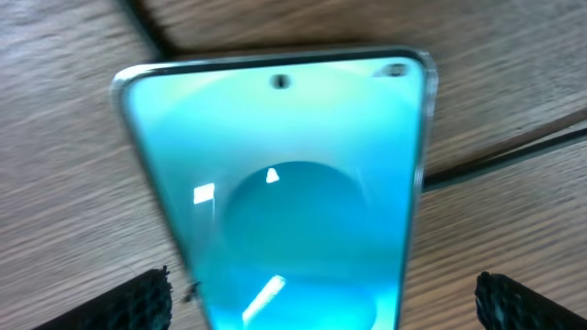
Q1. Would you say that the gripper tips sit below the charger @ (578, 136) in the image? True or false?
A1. True.

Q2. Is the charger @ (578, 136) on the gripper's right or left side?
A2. For alignment with the charger @ (578, 136), the direction of travel is right.

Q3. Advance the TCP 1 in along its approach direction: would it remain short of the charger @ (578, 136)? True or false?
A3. true

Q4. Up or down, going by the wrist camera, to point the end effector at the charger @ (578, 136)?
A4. To point straight at the charger @ (578, 136), the robot's hand shifts in its camera picture up.

